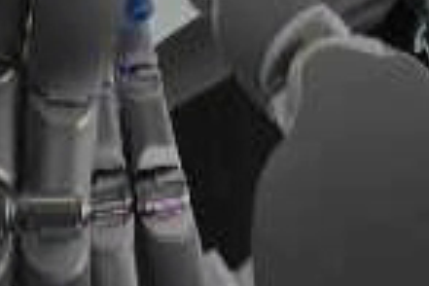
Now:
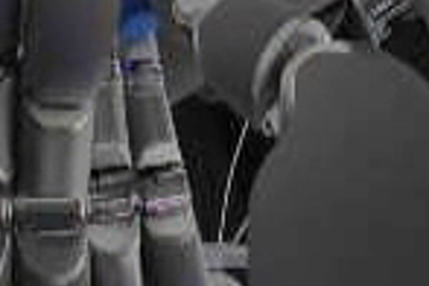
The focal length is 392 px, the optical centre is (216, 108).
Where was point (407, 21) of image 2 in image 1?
out of view
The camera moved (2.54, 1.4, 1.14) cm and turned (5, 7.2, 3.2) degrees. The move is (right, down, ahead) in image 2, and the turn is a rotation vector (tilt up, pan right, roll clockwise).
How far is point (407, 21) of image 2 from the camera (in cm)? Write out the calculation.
Match in image 1: out of view, so can't triangulate
Estimated depth ≈ 112.4 cm
